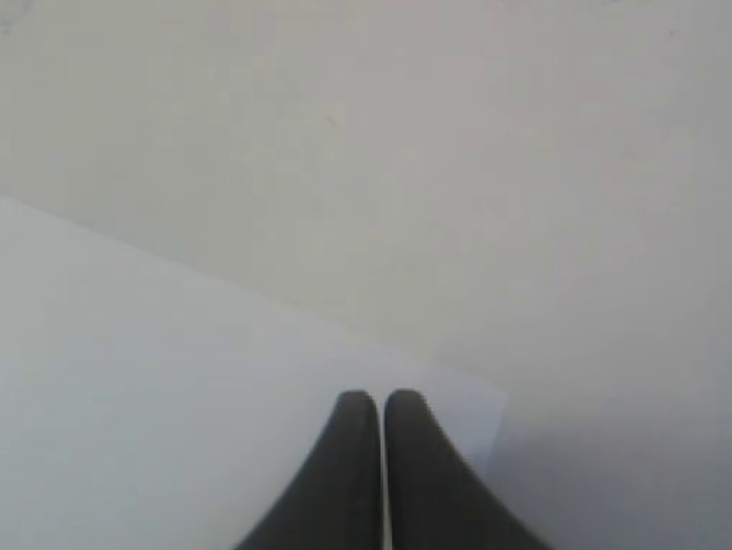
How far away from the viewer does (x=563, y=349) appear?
125 mm

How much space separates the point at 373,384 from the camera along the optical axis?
0.139m

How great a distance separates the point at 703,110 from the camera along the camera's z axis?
0.126 m

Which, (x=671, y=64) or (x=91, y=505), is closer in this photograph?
(x=671, y=64)

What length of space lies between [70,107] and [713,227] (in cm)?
16.8

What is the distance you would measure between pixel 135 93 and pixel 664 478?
0.156 meters

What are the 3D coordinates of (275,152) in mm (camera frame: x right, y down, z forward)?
(-21, -28, 165)

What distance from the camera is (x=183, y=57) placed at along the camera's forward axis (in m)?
0.187

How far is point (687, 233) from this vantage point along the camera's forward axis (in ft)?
0.397

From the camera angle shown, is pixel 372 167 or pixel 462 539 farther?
pixel 372 167

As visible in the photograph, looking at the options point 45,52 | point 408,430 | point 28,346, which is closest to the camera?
point 408,430

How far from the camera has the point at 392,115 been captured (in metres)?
0.154

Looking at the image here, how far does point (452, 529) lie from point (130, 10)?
0.586 ft

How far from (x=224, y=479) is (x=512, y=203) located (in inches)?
3.18

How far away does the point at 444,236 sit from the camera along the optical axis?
0.141m

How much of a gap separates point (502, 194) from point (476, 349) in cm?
3.1

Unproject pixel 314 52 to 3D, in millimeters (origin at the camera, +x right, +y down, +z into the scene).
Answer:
(-12, -53, 168)

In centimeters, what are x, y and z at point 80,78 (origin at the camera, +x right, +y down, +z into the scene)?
(-8.1, -5.6, 20.3)

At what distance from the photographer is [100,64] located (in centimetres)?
20.1

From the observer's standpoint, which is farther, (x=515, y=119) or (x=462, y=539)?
(x=515, y=119)

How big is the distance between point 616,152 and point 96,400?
4.98 inches

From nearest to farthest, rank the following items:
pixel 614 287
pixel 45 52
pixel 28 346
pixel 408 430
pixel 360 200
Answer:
pixel 408 430, pixel 614 287, pixel 360 200, pixel 28 346, pixel 45 52

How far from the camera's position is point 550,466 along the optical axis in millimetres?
121
